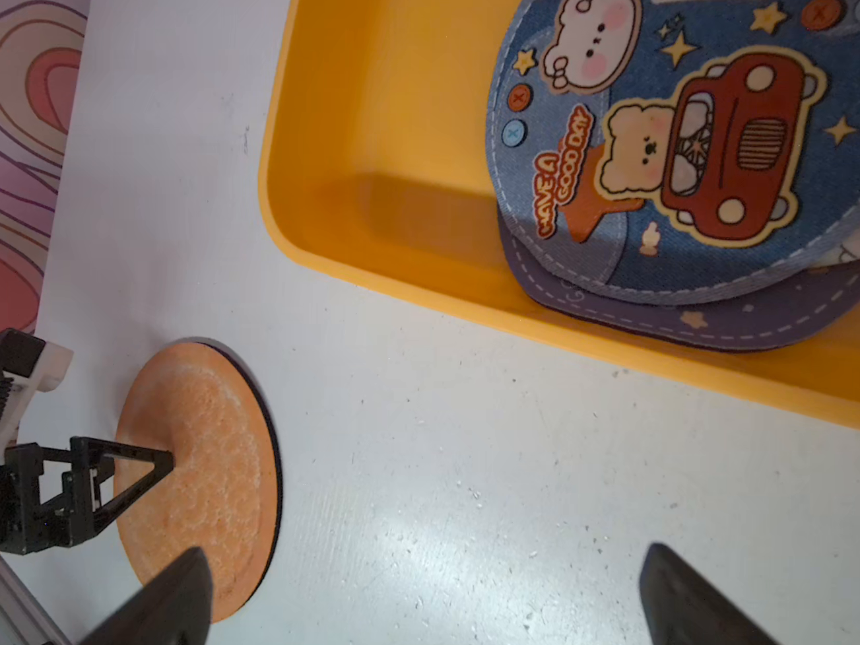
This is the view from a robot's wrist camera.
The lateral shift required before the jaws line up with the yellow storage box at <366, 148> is 50mm to the left.
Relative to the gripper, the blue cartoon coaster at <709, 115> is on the right.
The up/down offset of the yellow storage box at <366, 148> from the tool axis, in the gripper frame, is 49mm up.
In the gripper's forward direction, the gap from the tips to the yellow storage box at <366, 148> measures 255mm.
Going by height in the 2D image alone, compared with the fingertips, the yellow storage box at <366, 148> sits higher.
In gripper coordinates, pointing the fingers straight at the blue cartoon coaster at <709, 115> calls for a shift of 119mm to the right and 75mm up.
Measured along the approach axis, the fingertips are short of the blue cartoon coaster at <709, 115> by 150mm.
